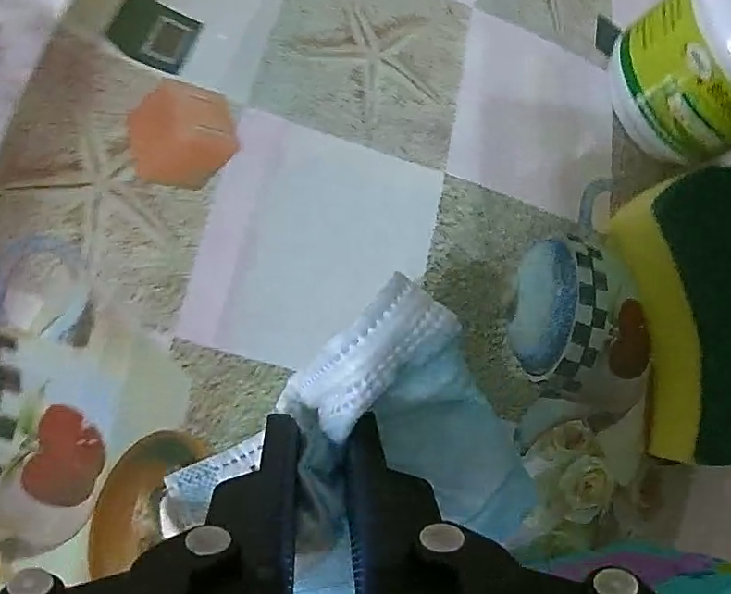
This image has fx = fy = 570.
Input: Say the depth of the light blue face mask located at column 390, row 352. I need it in inches.
Output: roughly 4.6 inches
Input: Given the surface at column 429, row 328 and the surface at column 418, row 503, return the one farther from the camera.
Output: the surface at column 429, row 328
Input: Checking: how far is the surface at column 390, row 589 from my camera right now (inches)?
Output: roughly 2.6 inches
Input: Depth reading at the surface at column 427, row 434 (inches)?
Output: roughly 4.8 inches
Input: how about the surface at column 271, row 480, is it farther than 2 inches from the camera
Yes or no?
Output: yes
Input: i need the depth for the surface at column 438, row 341
I need it in inches.
Output: roughly 4.7 inches
Input: If you measured straight from the surface at column 427, row 434 to the light blue face mask located at column 390, row 352 with a ruler, what would you get (inches)?
Output: roughly 0.9 inches
